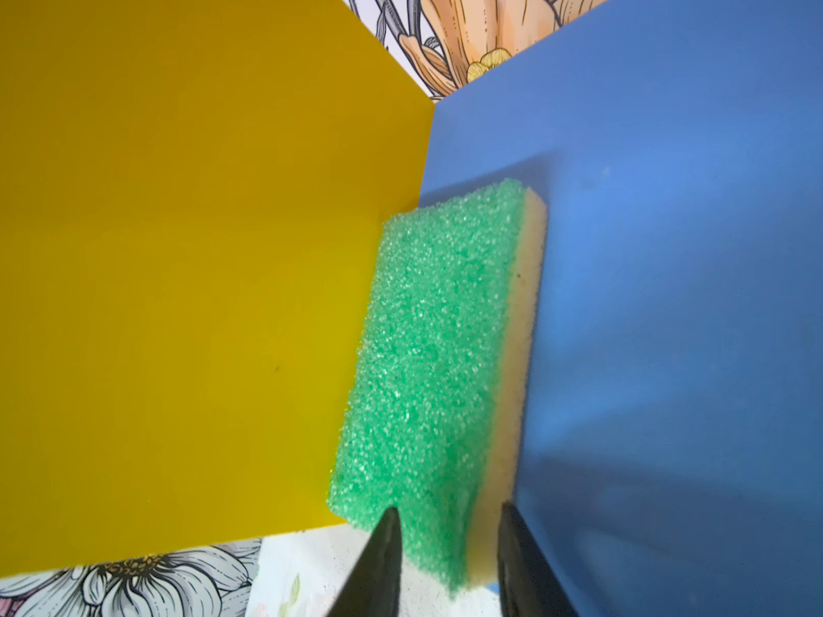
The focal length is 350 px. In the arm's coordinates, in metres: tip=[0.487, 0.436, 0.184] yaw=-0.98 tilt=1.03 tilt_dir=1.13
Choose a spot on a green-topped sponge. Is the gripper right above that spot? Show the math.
Green-topped sponge: at (429, 446)
Spot straight below the gripper: (450, 523)
Error right in the picture ~ -0.009 m
Error up in the picture ~ 0.019 m
Picture right, in the arm's axes = (cos(yaw), sin(yaw)) = (cos(-0.98), sin(-0.98)) = (0.557, -0.830)
Picture up, in the arm's axes = (-sin(yaw), cos(yaw)) = (0.830, 0.557)
Move = error right * picture right + error up * picture up = -0.009 * (0.557, -0.830) + 0.019 * (0.830, 0.557) = (0.011, 0.018) m
Goal = tip + move = (0.487, 0.436) + (0.011, 0.018) = (0.498, 0.454) m
Length of the move = sqrt(0.011**2 + 0.018**2) = 0.021 m
Lined up (within 0.02 m)? 0.021 >= 0.02, so no
